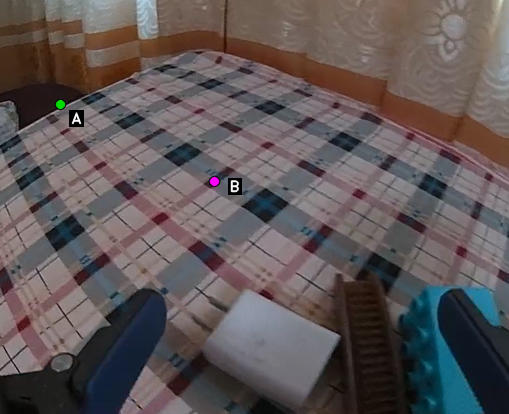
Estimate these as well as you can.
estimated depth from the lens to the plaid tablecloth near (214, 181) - 0.228 m
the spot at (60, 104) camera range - 0.644 m
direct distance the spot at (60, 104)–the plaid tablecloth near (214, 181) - 0.636 m
